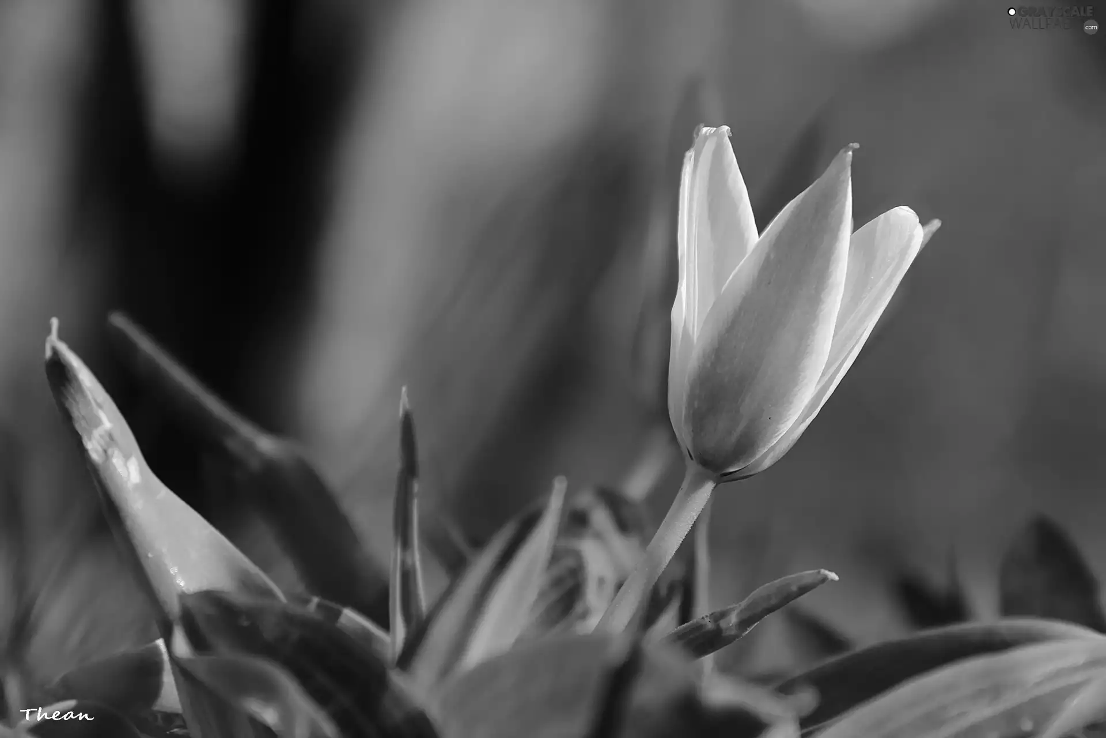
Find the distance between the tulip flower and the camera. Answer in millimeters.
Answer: 170
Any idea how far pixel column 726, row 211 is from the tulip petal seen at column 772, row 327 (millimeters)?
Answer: 23
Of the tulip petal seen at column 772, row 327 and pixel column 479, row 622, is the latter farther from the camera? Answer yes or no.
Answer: yes
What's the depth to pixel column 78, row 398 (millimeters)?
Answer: 170
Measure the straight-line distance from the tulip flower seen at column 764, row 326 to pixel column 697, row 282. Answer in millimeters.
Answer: 17
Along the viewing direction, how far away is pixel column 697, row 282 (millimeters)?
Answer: 182
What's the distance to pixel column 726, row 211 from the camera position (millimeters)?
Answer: 182
